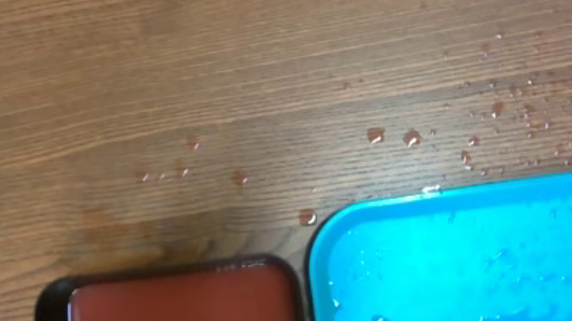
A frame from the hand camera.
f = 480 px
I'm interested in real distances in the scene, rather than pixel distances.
Q: Next, the distance between pixel column 507, row 175 and pixel column 201, row 136.
A: A string stretched from pixel column 507, row 175 to pixel column 201, row 136 would measure 23.4 cm.
Q: How far apart are pixel column 214, row 228 and pixel column 336, row 242 in real space, point to point?
A: distance from pixel column 214, row 228 to pixel column 336, row 242 is roughly 9.3 cm
Q: Does pixel column 494, row 195 fall at a range of less than 20 cm from the camera? Return a boolean.
A: false
Q: depth from camera for pixel column 507, row 175
A: The depth of pixel column 507, row 175 is 36.8 cm.
Q: Estimate the real-world distance between pixel column 494, row 195 and pixel column 491, row 218.
A: The distance separating pixel column 494, row 195 and pixel column 491, row 218 is roughly 1.8 cm.
